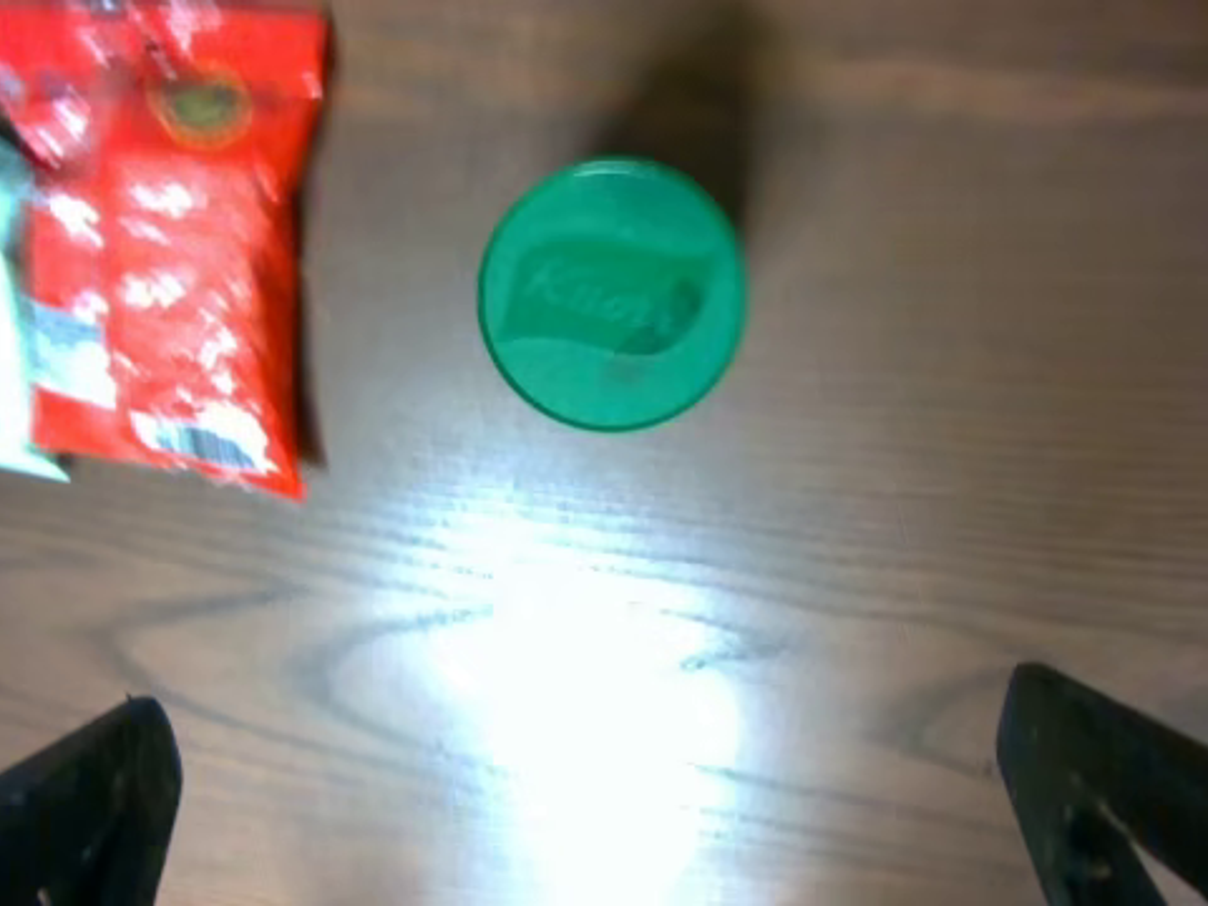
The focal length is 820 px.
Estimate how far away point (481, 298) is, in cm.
19.7
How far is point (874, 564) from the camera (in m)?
0.290
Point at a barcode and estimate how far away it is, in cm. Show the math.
Position in the image: (197, 441)
Opposite edges: (155, 432), (252, 458)
Size in the image = √((252 − 155)² + (458 − 432)²) = 100 px
Real size ≈ 3.5 cm
Distance = focal length × real size / size in the image = 820 × 3.5 / 100 = 28.7 cm
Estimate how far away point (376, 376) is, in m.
0.300
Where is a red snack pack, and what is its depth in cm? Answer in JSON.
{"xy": [157, 91], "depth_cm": 25.8}
